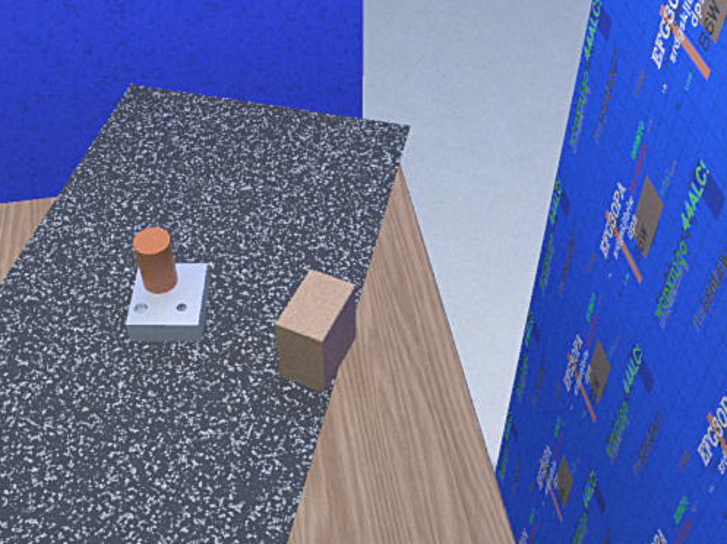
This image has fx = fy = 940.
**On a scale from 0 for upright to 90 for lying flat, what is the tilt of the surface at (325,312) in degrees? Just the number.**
90

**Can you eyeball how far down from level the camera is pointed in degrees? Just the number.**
49

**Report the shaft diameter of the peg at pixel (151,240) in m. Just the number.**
0.037

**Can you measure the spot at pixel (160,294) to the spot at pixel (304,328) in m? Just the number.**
0.189

